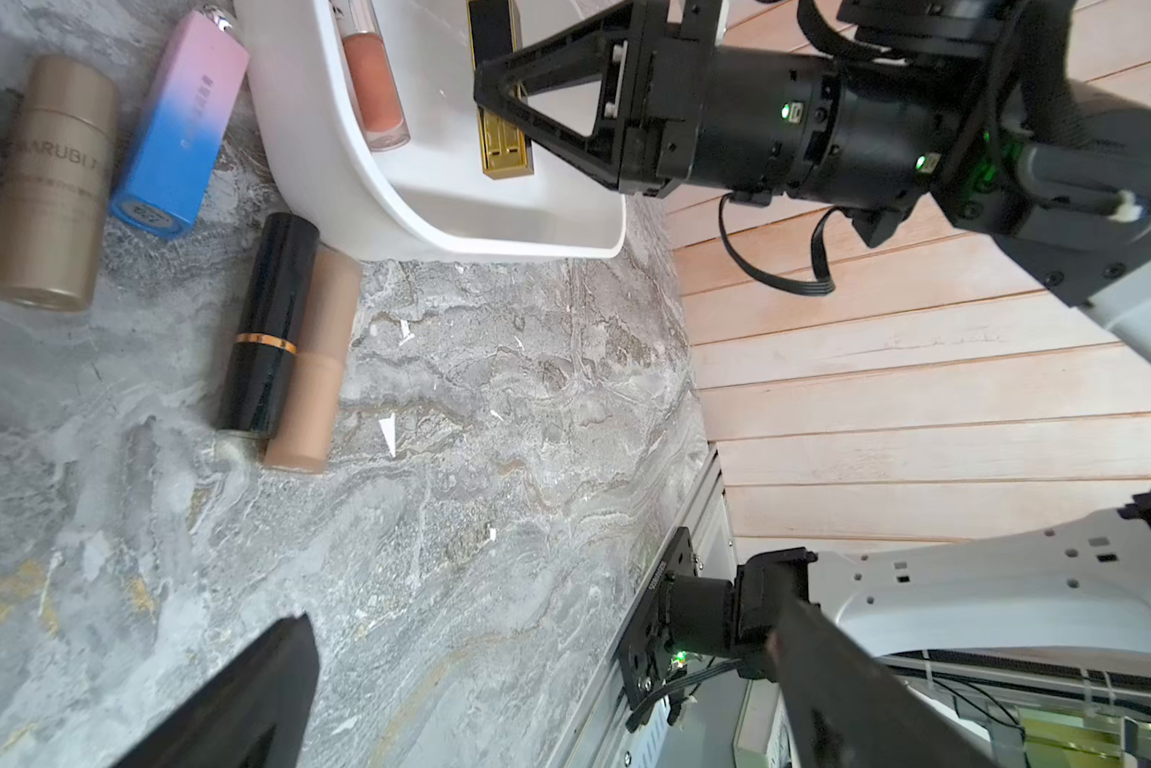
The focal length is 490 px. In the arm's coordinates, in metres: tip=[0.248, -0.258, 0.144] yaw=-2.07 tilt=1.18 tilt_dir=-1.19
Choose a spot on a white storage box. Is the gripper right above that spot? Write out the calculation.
White storage box: pixel (370, 186)
Going straight down, the gripper lands at: (219, 588)
Gap right in the image ≈ -0.006 m, after correcting for the viewing angle (in raw pixels, the point is right of the landing spot)
Gap up in the image ≈ 0.116 m
Image right, in the arm's axes = (cos(yaw), sin(yaw)) = (cos(-2.07), sin(-2.07)) = (-0.479, -0.878)
Image up, in the arm's axes = (-sin(yaw), cos(yaw)) = (0.878, -0.479)
Move = gap right · image right + gap up · image up = -0.006 · (-0.479, -0.878) + 0.116 · (0.878, -0.479) = (0.105, -0.050) m
New position = tip + move = (0.248, -0.258) + (0.105, -0.050) = (0.353, -0.308) m
Distance to move = √(0.105² + (-0.050)²) = 0.116 m
Lined up (within 0.02 m)? 0.116 ≥ 0.02, so no
